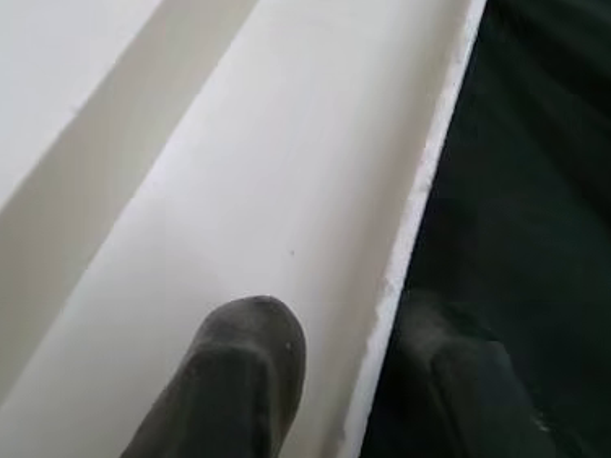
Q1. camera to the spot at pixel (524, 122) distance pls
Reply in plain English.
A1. I'd say 171 millimeters.

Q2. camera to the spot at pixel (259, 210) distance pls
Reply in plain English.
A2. I'd say 158 millimeters.

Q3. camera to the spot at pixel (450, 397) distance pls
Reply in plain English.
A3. I'd say 66 millimeters.

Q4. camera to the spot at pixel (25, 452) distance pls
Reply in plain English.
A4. I'd say 124 millimeters.

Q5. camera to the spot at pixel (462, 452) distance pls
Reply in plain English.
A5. I'd say 61 millimeters.

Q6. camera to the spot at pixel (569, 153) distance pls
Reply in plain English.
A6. I'd say 165 millimeters.

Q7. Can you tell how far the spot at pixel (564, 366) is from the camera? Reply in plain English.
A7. Maybe 129 millimeters.

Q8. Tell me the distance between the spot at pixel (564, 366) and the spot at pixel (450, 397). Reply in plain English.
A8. Roughly 73 millimeters in a straight line.

